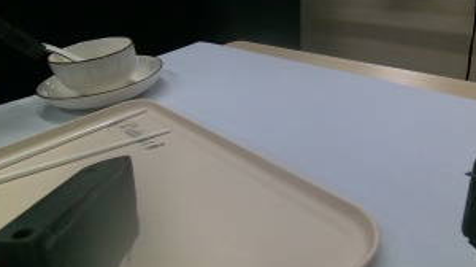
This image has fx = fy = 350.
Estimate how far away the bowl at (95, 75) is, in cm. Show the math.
True span ≈ 10.3 cm
Opposite edges: (56, 75), (135, 56)
Apparent span = sqrt((135 - 56)^2 + (75 - 56)^2) = 81 px
Distance = focal length * true span / apparent span = 350 * 10.3 / 81 = 44.5 cm
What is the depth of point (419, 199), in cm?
25.9
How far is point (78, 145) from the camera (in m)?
0.386
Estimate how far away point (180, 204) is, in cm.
27.9
